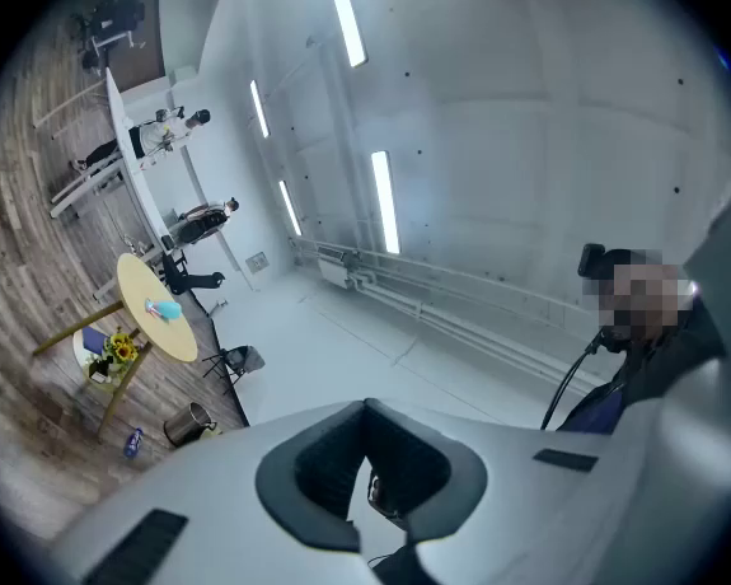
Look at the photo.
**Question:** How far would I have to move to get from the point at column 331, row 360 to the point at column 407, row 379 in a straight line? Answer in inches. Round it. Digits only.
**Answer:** 56

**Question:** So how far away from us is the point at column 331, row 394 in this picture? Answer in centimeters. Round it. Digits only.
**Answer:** 283

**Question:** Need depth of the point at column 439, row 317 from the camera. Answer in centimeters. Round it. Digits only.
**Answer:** 295

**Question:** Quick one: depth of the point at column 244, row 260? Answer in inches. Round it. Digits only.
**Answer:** 220

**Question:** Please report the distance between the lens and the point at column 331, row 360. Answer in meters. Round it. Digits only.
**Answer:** 3.39

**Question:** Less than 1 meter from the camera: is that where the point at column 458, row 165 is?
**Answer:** No.

